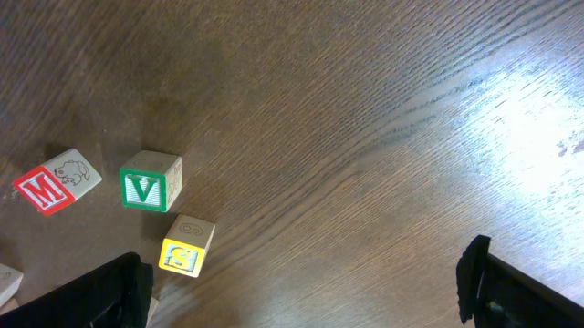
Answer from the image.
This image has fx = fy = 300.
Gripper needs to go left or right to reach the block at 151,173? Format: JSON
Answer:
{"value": "left"}
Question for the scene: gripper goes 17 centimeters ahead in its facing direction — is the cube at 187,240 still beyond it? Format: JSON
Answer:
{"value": false}
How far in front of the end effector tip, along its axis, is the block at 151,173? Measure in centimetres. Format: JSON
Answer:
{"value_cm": 9.5}
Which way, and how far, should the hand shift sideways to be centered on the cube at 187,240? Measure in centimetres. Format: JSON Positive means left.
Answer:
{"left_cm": 7.4}
